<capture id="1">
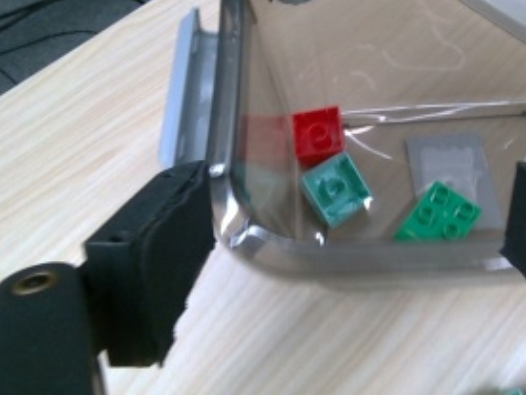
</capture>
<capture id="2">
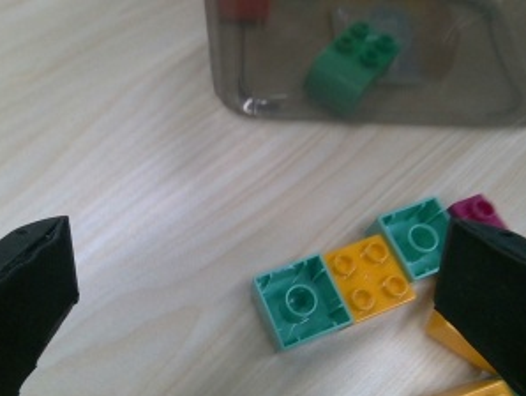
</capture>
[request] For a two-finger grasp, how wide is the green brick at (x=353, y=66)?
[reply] 32 mm.
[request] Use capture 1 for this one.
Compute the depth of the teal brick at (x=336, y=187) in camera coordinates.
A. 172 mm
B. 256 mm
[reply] B
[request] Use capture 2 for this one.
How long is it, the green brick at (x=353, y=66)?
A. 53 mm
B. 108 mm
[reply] A
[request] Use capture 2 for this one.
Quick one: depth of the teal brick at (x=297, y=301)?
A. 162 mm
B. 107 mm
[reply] A
